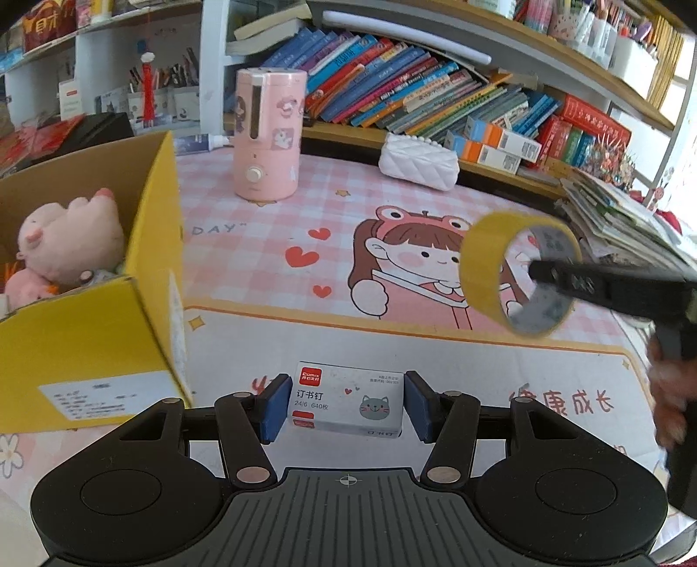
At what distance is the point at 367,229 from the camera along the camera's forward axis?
0.367m

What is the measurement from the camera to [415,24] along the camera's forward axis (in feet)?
1.446

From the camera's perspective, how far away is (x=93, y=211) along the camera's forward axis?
202mm

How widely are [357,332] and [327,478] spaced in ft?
0.651

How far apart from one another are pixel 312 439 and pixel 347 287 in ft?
0.474

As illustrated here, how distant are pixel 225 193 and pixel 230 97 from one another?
0.271 metres

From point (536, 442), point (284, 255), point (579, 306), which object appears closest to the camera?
point (536, 442)

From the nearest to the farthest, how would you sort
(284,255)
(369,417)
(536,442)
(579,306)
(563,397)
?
1. (536,442)
2. (369,417)
3. (563,397)
4. (284,255)
5. (579,306)

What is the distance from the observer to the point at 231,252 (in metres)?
0.301

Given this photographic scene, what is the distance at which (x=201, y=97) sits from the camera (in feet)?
1.441

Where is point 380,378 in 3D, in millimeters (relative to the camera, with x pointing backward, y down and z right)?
(-134, 33, 13)

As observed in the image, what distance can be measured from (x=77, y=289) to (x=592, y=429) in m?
0.367

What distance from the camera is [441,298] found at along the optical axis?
30.1 cm

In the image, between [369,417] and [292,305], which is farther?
[292,305]

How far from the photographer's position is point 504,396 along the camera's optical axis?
232 mm

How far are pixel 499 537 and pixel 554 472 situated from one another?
0.90 inches

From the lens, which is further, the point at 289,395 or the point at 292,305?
the point at 292,305

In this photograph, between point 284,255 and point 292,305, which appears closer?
point 292,305

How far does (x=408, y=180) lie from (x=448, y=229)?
0.122 metres

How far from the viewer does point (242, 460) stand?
64mm

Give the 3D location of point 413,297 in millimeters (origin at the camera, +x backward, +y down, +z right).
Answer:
(-296, -4, 58)

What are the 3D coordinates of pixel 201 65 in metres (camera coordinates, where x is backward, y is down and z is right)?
(-0.399, -0.396, -0.251)

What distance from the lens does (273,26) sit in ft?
1.291
